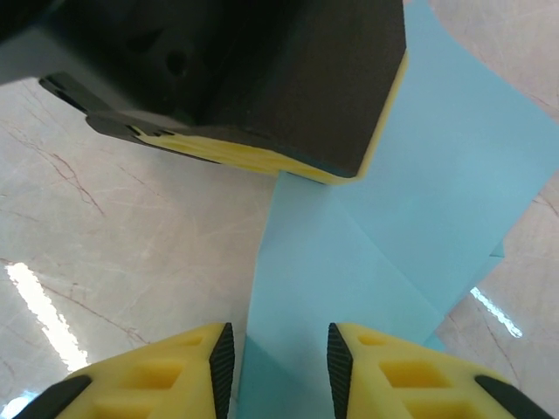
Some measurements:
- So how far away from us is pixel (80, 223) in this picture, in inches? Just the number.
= 5
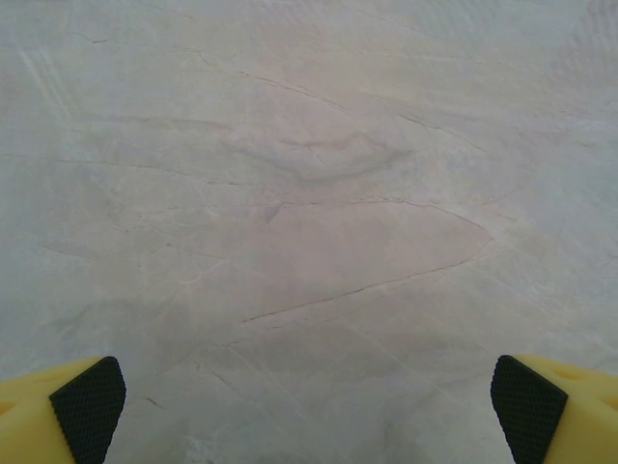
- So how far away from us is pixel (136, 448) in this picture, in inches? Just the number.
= 5
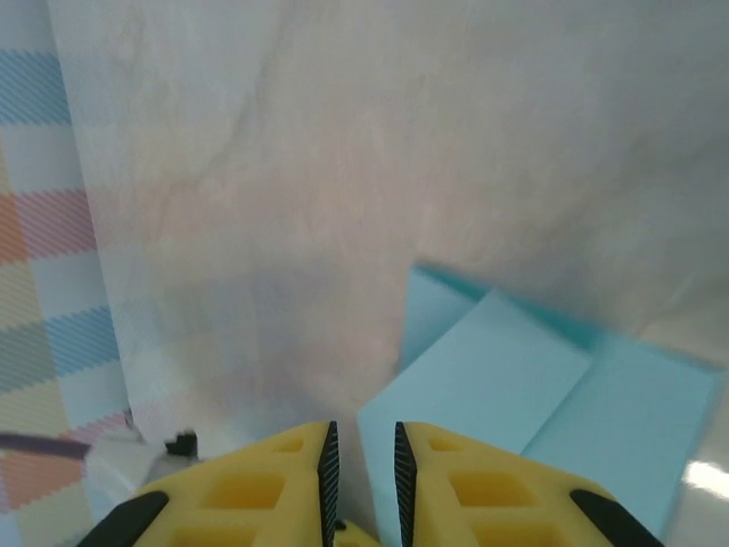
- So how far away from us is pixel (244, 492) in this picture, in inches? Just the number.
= 3
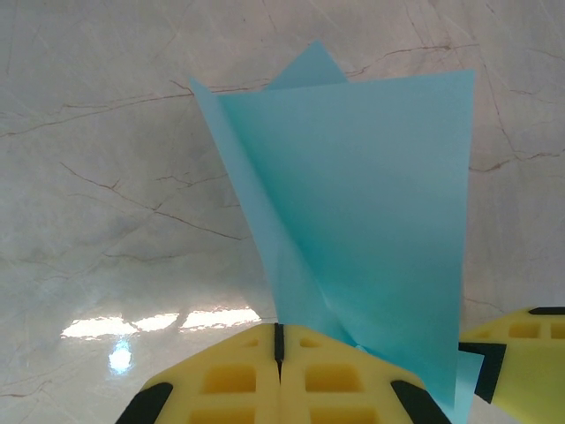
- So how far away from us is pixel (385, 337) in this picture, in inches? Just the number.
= 5
